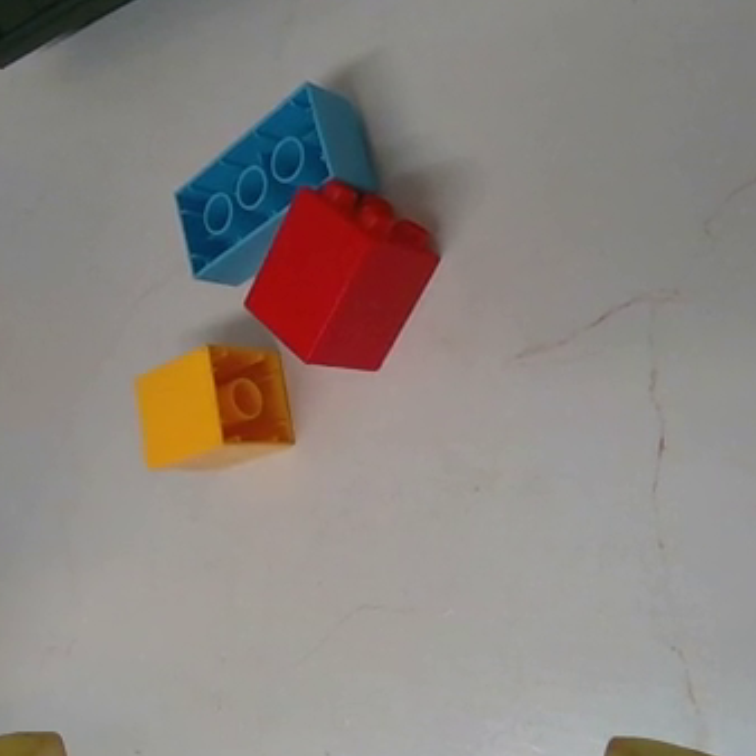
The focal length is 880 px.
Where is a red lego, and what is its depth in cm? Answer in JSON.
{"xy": [350, 267], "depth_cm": 22.8}
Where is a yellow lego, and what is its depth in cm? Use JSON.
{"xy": [215, 408], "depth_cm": 26.4}
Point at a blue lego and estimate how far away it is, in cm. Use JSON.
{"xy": [309, 144], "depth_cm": 25.4}
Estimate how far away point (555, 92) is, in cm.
22.2
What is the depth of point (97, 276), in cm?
35.8
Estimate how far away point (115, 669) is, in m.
0.352
